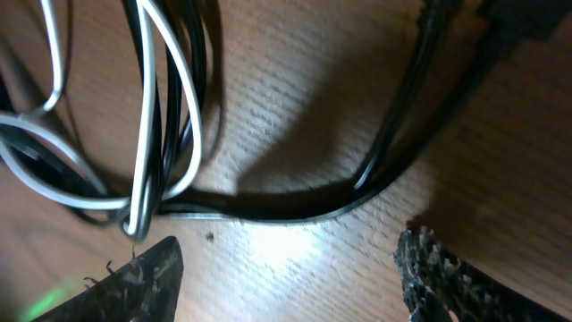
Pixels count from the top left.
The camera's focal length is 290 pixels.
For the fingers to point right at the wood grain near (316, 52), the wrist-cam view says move up.
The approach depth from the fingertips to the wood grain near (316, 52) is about 0.7 inches.
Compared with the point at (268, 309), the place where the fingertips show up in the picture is higher.
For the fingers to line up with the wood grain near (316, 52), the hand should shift 0.4 inches to the right.
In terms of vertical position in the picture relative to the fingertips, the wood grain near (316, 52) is further up.
